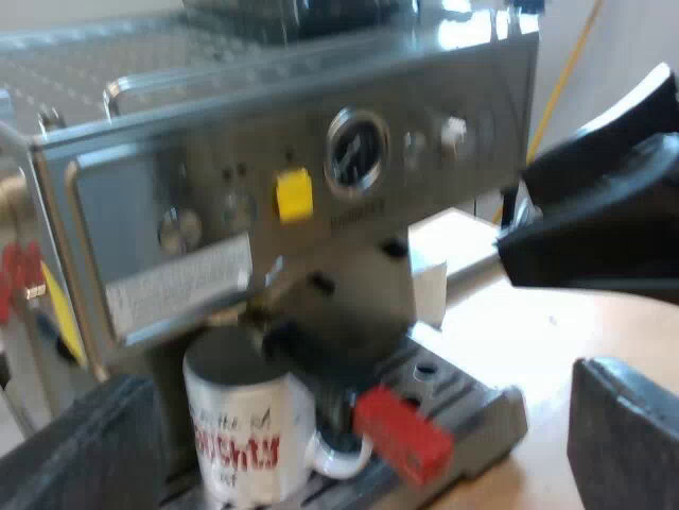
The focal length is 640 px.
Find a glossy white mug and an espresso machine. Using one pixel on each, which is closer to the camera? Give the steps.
Glossy white mug: pixel (260, 445), depth ≈ 41.1 cm
Espresso machine: pixel (256, 159), depth ≈ 29.8 cm
Comparison: 29.8 < 41.1
Answer: espresso machine
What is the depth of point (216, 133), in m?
0.280
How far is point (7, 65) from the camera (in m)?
0.356
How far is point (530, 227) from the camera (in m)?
0.238
